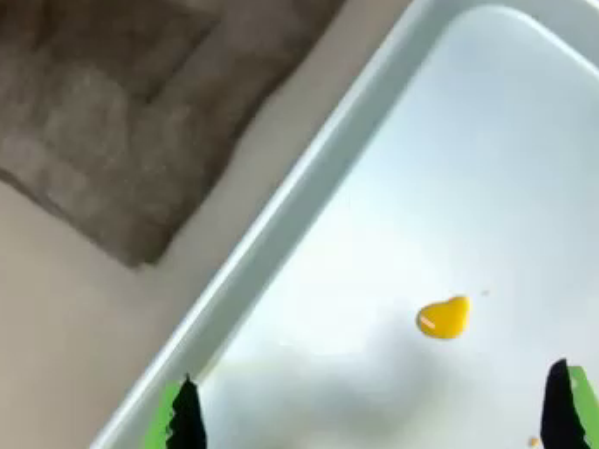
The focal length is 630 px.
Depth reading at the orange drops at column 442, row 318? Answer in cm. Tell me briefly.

Approximately 24.7 cm.

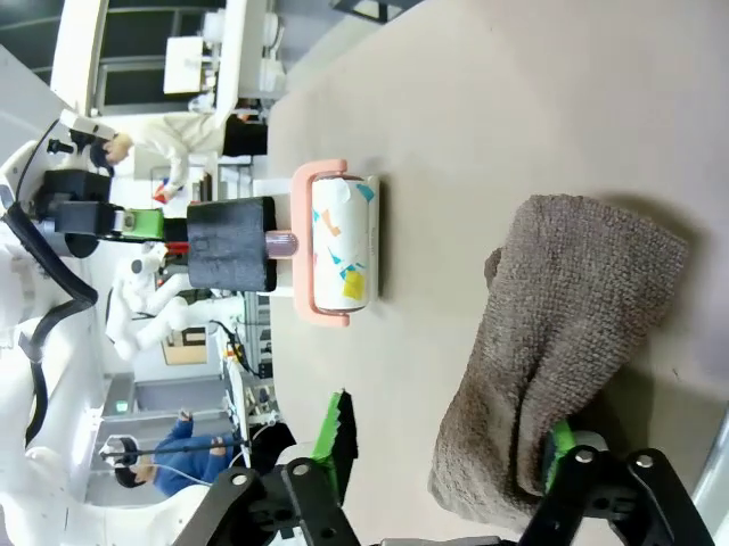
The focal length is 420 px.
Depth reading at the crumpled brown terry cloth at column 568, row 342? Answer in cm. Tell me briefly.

Approximately 10.7 cm.

